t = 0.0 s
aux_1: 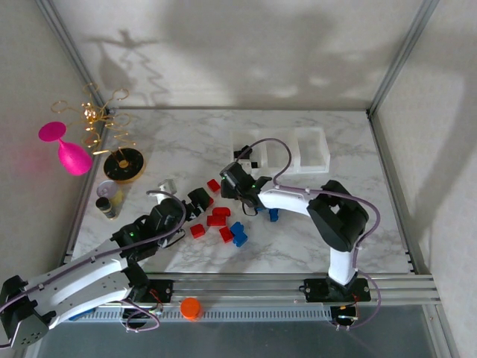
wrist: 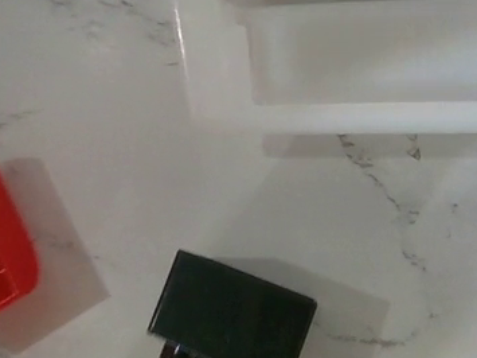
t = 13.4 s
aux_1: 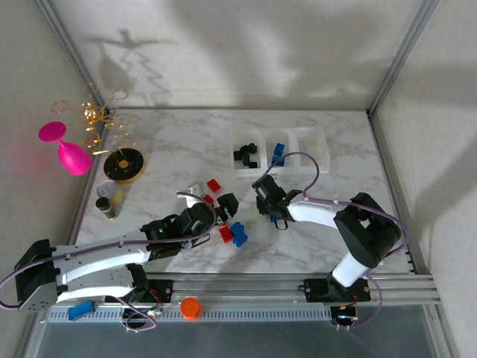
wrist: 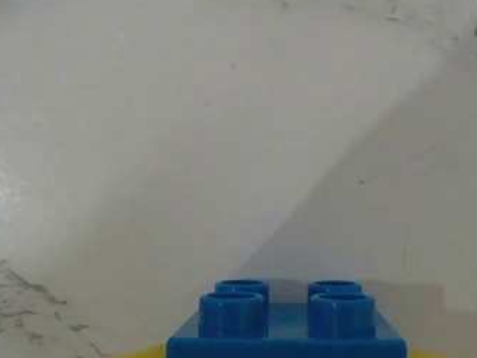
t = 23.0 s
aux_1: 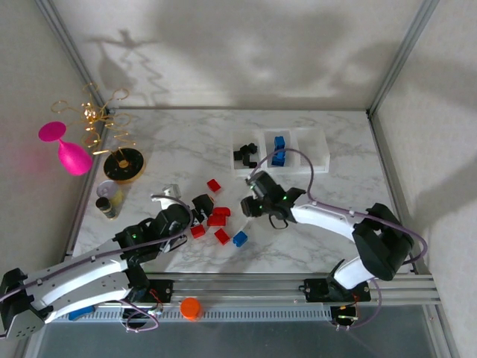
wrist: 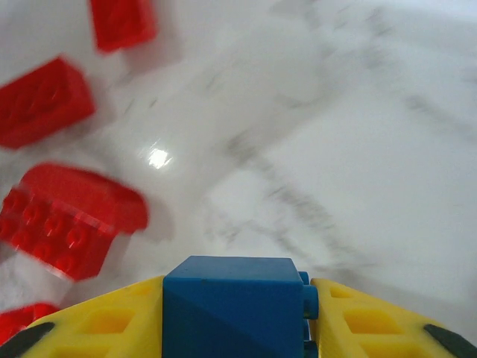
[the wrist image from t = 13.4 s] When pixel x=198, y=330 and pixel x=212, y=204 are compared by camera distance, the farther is pixel x=212, y=204.
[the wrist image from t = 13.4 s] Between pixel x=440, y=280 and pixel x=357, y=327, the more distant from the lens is pixel x=440, y=280.
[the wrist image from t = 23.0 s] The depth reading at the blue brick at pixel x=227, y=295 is 0.08 m.
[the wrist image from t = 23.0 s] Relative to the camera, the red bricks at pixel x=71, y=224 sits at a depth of 0.16 m.
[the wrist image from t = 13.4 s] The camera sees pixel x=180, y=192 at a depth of 0.11 m.
